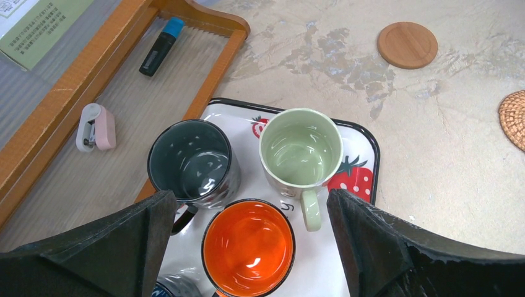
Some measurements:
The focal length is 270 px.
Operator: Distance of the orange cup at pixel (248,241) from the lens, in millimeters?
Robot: 324 millimeters
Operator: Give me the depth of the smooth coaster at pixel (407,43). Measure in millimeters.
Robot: 414 millimeters
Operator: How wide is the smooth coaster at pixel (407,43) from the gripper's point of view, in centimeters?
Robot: 9.1 centimeters
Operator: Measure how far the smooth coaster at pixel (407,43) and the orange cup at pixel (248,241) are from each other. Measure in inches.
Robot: 15.0 inches
